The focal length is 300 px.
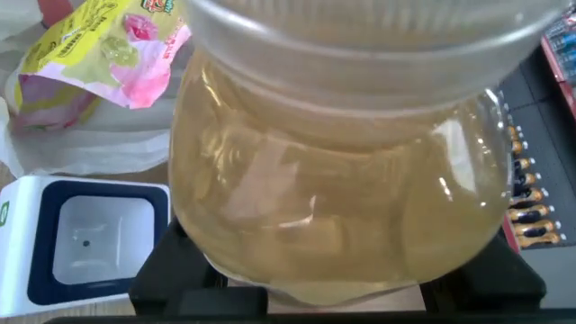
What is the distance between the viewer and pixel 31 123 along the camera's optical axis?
23.4 cm

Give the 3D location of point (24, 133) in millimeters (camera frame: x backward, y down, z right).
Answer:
(-237, -23, -213)

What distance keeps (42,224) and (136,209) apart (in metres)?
0.063

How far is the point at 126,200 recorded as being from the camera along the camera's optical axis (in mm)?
246

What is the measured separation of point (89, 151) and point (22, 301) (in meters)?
0.142

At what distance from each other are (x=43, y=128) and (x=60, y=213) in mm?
84

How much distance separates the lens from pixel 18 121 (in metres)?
0.224

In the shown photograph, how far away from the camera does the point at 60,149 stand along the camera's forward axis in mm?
267

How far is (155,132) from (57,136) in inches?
3.43

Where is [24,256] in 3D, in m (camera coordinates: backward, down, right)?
(-0.190, 0.061, -0.171)

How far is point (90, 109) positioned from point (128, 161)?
0.210 feet

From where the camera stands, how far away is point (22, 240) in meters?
0.192

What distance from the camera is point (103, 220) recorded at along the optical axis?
0.230 m

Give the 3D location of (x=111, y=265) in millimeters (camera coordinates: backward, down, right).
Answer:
(-223, 79, -134)

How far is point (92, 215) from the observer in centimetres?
22.5

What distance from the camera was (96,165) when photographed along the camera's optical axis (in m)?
0.290

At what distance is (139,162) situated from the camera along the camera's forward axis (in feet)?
1.052

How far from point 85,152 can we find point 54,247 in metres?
0.110
